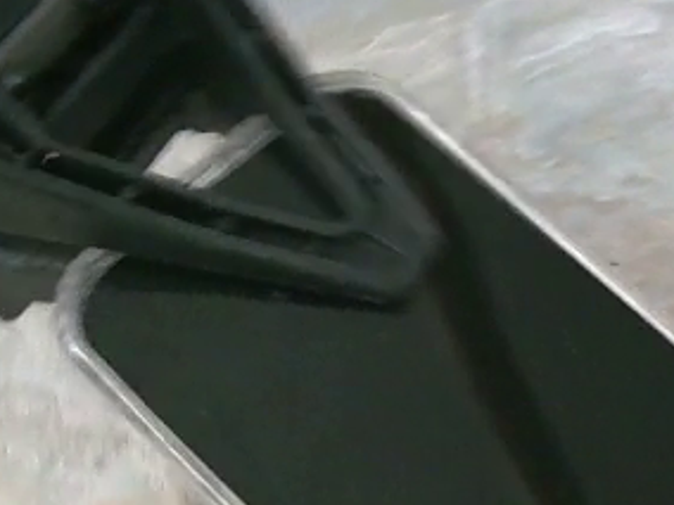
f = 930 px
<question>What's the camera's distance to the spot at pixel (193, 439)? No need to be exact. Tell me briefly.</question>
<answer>Looks like 14 centimeters.</answer>
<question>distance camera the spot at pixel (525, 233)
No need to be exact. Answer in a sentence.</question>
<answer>I'd estimate 16 centimeters.</answer>
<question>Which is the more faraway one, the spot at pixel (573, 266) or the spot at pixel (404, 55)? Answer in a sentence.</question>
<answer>The spot at pixel (404, 55) is deeper.</answer>
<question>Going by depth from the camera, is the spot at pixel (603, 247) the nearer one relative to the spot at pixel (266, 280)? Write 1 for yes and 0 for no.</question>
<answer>0</answer>
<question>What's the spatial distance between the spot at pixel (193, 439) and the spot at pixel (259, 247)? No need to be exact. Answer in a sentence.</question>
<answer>My estimate is 3 centimeters.</answer>
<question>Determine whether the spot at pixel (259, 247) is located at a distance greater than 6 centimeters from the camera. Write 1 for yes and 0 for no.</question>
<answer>1</answer>
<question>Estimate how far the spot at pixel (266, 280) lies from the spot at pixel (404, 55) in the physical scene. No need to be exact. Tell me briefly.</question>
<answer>Just about 48 centimeters.</answer>
